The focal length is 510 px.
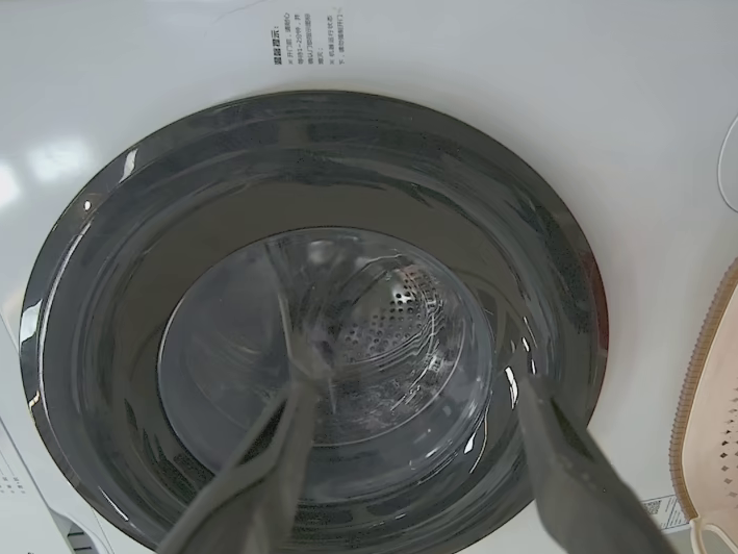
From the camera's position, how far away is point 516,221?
1.270ft

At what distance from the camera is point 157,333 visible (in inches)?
16.62

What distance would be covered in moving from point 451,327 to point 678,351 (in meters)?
0.229

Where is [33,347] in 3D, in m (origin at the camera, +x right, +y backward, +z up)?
(-0.240, -0.380, -0.051)

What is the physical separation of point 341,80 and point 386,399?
0.318 metres

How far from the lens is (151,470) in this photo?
468 mm

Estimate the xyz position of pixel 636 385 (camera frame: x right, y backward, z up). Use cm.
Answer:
(27.2, -49.2, -11.1)

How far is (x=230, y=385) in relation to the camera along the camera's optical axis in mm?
497

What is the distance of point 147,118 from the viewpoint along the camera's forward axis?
14.19 inches

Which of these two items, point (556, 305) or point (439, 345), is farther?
point (439, 345)

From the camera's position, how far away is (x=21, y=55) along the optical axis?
1.110 feet

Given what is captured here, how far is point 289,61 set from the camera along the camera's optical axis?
35.3cm

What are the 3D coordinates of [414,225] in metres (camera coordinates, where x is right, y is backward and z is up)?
(0.036, -0.389, 0.038)

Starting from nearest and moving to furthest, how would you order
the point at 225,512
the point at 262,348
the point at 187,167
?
1. the point at 225,512
2. the point at 187,167
3. the point at 262,348

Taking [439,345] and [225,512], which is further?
[439,345]

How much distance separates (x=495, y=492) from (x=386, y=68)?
0.414 metres

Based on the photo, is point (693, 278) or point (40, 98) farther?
point (693, 278)

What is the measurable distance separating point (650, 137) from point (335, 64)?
246mm

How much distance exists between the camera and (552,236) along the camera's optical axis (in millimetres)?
394

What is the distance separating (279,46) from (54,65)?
5.58 inches

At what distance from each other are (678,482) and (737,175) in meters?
0.291

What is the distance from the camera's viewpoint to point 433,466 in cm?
52.6

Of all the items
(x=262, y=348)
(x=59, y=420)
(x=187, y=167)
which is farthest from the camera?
(x=262, y=348)
